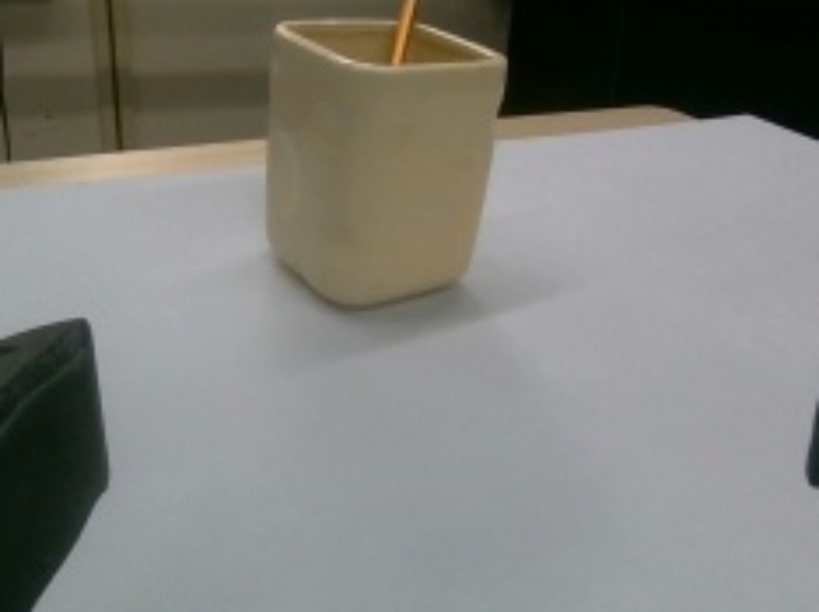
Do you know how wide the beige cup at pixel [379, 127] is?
I'd say 97 millimetres.
